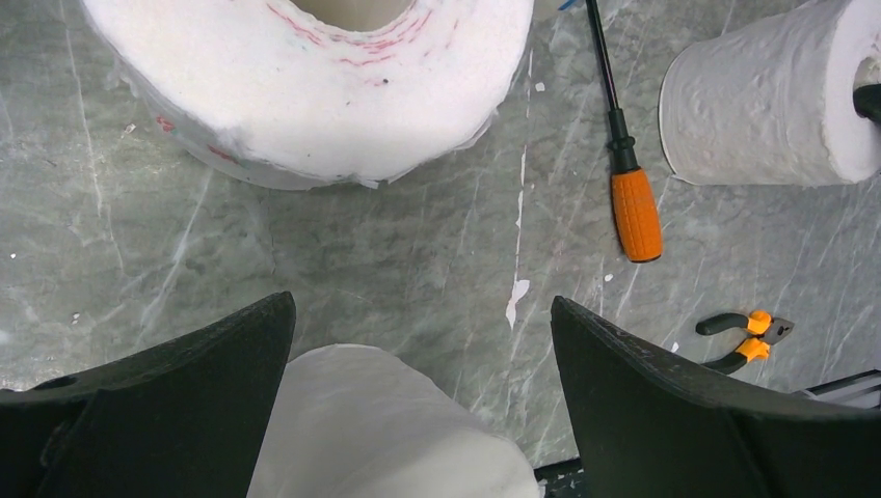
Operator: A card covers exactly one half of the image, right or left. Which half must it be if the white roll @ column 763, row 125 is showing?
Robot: left
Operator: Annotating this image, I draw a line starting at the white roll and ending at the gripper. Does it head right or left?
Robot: left
